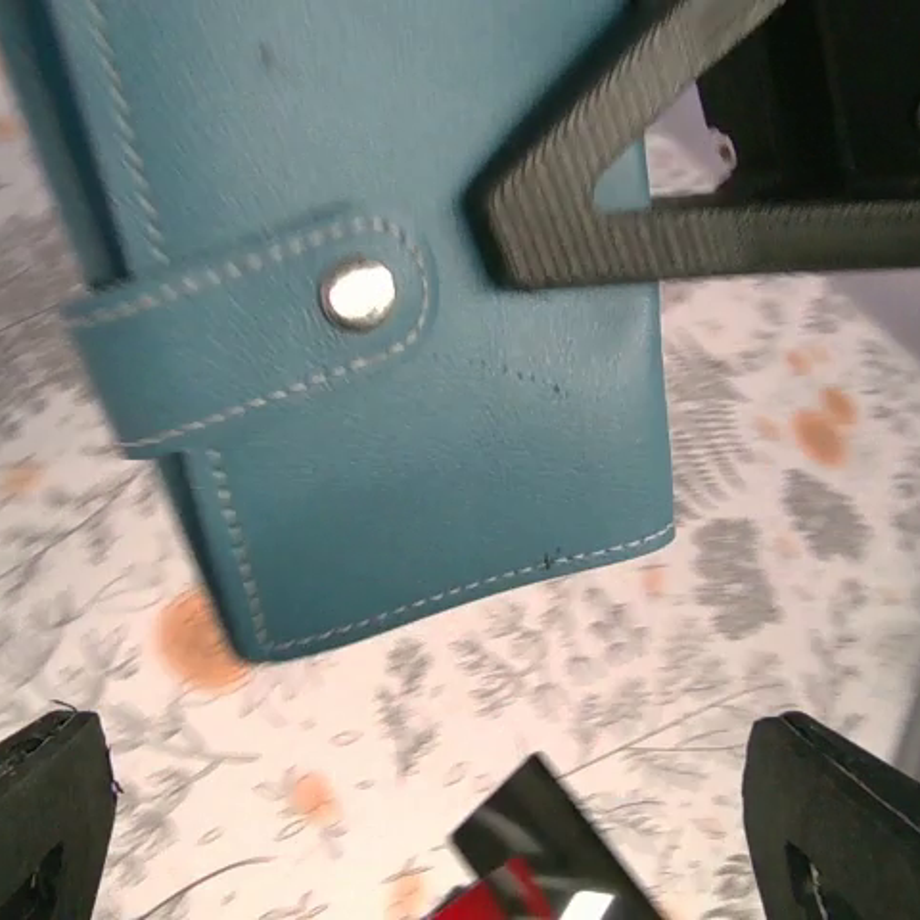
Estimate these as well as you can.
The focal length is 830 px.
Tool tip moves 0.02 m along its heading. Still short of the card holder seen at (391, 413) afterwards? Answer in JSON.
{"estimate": true}
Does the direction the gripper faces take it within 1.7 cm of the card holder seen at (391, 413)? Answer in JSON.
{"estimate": false}
